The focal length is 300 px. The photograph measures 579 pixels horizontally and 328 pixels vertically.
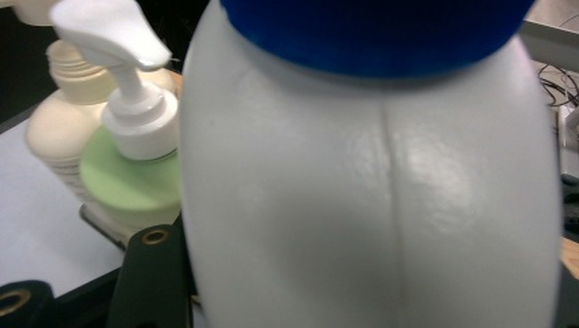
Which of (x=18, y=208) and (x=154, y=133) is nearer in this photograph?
(x=154, y=133)

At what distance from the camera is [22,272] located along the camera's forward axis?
0.293 meters

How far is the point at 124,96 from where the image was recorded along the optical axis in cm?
13.3

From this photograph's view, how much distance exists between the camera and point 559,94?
5.229 feet

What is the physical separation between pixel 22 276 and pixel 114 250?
0.084m

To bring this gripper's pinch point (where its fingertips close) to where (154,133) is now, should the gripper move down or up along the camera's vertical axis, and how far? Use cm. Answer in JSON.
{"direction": "up", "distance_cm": 2.1}

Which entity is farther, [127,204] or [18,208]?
[18,208]

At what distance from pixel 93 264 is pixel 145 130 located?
0.243 metres

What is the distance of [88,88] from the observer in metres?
0.172

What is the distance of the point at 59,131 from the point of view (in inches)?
6.84

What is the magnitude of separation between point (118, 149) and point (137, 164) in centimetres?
1.3

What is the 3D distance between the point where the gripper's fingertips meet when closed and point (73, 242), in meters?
0.322

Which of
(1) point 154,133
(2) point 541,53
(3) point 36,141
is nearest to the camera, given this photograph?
(1) point 154,133

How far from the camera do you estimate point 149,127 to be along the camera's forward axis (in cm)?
13.7

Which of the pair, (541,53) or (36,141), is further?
(541,53)

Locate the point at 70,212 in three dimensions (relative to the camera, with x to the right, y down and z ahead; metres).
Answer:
(-0.248, 0.056, 0.335)

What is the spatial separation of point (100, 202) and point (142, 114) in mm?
50

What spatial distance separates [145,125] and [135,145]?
1.1cm

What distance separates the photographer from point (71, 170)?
181 millimetres

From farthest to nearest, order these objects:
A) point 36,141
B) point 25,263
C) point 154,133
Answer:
1. point 25,263
2. point 36,141
3. point 154,133

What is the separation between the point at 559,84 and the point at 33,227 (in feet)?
7.429

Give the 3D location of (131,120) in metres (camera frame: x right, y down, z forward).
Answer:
(-0.071, -0.019, 0.134)

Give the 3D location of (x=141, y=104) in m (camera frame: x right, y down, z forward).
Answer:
(-0.067, -0.027, 0.135)

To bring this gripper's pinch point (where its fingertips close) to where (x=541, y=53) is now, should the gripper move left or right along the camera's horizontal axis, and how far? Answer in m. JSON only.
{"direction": "right", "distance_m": 1.204}

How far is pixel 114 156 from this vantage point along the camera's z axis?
15.2 cm

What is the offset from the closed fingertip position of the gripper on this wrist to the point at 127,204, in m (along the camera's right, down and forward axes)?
(-0.085, 0.013, 0.027)

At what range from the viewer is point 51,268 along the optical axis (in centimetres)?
29.7
